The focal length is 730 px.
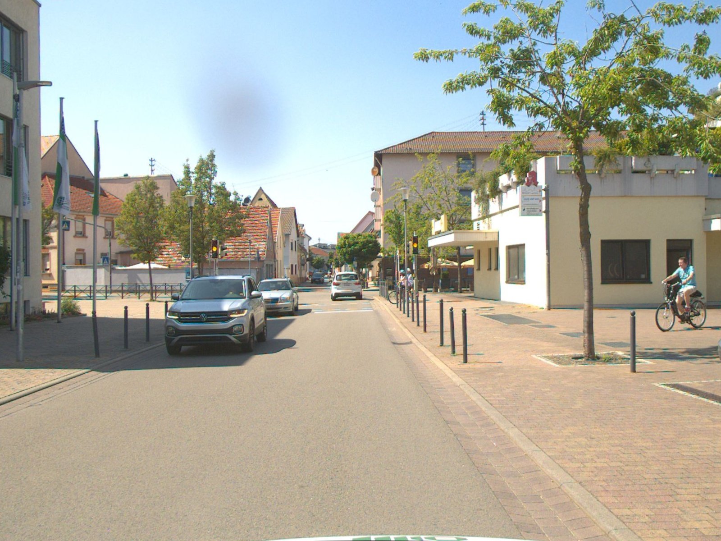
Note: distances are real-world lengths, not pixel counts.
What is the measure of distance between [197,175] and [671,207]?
23930 mm

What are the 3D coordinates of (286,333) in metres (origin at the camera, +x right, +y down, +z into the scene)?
(-2.05, 1.68, 20.25)

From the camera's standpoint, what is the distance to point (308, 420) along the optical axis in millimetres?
7732

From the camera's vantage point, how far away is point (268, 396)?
9.46 meters

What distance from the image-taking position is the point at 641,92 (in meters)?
11.3

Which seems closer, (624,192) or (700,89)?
(700,89)

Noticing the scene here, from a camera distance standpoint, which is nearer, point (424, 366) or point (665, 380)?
point (665, 380)

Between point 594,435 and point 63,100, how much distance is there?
21936 millimetres

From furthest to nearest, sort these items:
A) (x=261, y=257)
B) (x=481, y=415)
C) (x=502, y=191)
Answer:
(x=261, y=257), (x=502, y=191), (x=481, y=415)

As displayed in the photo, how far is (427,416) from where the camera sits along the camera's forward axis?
8095mm

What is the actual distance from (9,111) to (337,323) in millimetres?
13123

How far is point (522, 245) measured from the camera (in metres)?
29.7

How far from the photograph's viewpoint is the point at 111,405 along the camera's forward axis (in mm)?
9099

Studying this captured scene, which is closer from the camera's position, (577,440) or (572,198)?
(577,440)

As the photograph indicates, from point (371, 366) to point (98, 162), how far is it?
725 inches

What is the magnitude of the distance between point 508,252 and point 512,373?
21287mm

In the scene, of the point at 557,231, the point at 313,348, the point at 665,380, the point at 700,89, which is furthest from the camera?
the point at 557,231

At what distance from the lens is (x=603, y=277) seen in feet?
87.2

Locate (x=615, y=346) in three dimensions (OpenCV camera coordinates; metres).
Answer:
(5.22, 1.47, 14.85)

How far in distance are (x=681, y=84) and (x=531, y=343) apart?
581 cm

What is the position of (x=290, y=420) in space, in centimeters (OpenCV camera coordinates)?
(-75, 155, 788)

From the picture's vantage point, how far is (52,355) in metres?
15.0

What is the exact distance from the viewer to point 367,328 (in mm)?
21897
